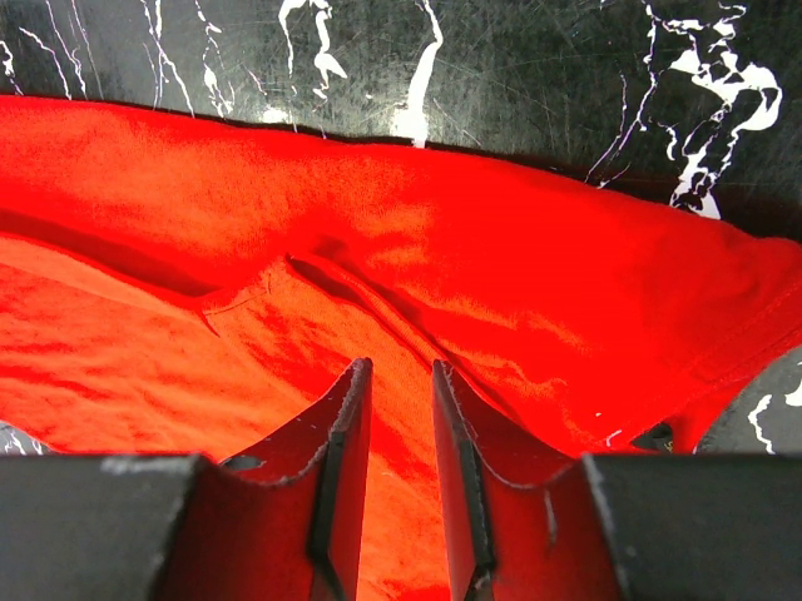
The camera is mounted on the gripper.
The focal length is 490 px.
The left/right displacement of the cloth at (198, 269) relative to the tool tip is 10 cm left.
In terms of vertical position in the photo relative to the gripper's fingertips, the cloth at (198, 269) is further up.
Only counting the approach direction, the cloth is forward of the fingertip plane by 9 cm.
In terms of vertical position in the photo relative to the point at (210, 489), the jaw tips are further up.
